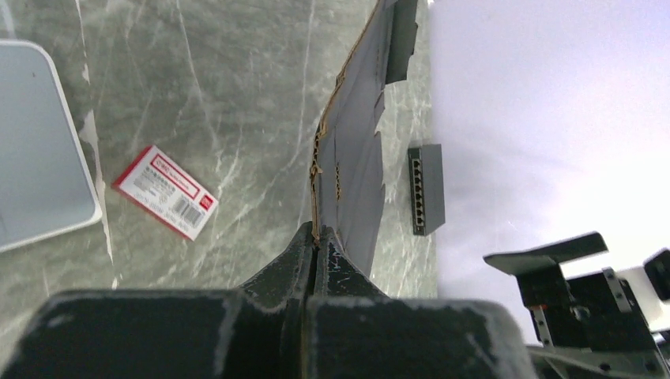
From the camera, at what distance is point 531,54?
0.628 metres

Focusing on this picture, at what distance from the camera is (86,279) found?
22.1 cm

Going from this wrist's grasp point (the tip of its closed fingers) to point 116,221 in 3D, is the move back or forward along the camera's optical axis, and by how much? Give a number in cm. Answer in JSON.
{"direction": "forward", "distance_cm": 8.5}

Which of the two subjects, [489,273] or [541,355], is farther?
[489,273]

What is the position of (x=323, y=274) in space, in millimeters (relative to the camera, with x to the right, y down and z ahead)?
(-3, 22, 90)

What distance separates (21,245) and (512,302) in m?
0.771

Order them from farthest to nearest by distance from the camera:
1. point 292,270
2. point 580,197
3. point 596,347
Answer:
point 580,197
point 596,347
point 292,270

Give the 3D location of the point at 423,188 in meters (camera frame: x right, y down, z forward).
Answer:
(0.158, -0.006, 0.600)

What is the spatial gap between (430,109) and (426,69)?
0.078 m

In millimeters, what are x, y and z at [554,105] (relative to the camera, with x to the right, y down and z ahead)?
(401, -157, 615)

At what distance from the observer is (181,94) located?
271 millimetres

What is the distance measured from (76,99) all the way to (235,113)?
0.123 meters

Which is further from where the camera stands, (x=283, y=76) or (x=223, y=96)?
(x=283, y=76)

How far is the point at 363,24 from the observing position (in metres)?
0.481

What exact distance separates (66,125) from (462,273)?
743 millimetres

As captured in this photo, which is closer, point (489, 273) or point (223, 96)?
point (223, 96)

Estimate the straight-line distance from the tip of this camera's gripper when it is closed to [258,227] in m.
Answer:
0.199

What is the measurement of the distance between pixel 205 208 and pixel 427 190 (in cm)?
43.2

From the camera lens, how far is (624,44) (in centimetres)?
54.9

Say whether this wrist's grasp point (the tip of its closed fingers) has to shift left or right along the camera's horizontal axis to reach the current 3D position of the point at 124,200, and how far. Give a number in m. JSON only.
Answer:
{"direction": "left", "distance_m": 0.141}

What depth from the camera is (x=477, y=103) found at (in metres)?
0.694

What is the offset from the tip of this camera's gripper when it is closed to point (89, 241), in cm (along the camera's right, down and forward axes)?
(-15.5, 1.5, 7.3)

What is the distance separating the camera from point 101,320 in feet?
0.106

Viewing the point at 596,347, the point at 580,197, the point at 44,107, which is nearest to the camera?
the point at 44,107

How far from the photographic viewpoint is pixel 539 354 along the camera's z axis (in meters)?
0.314

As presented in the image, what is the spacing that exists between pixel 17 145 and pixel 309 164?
0.841ft

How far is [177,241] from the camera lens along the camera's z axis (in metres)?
0.270
